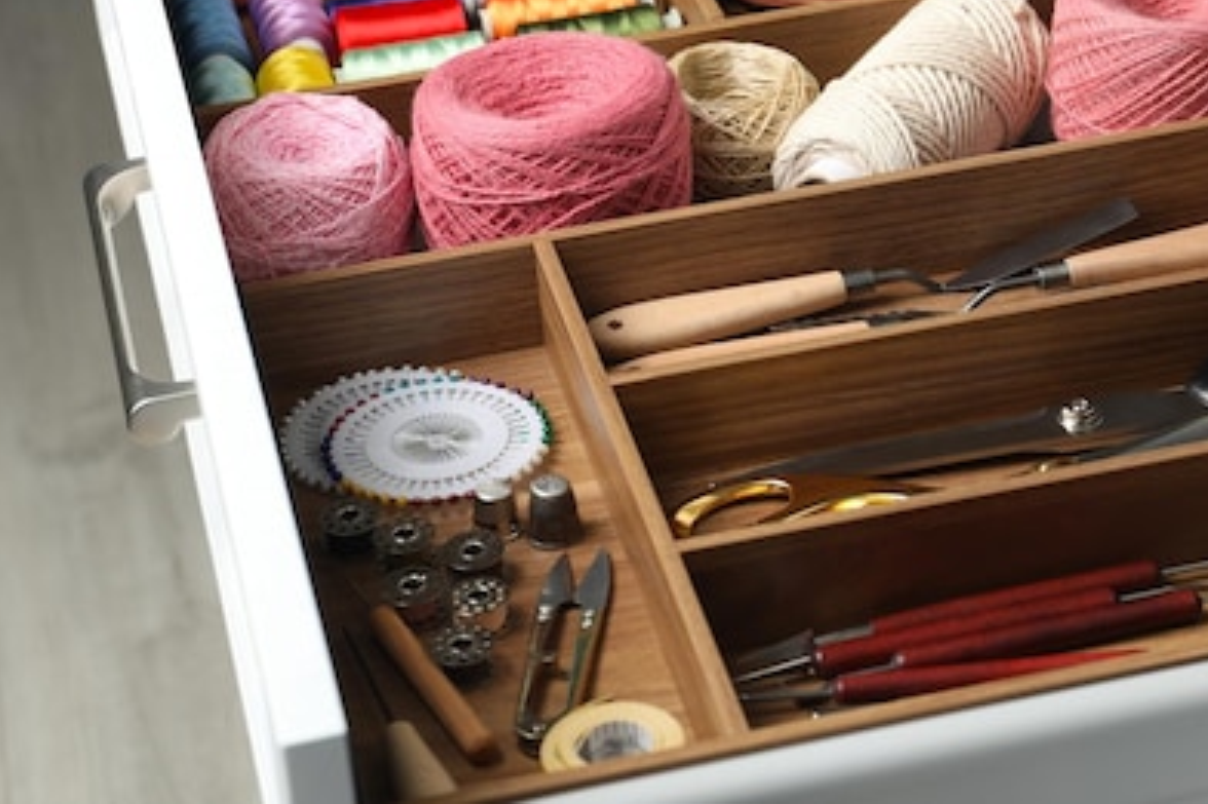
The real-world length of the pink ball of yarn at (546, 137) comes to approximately 9 cm.
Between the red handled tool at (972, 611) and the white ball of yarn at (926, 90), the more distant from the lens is the white ball of yarn.
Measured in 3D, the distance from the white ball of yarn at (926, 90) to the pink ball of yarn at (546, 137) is 13 cm.
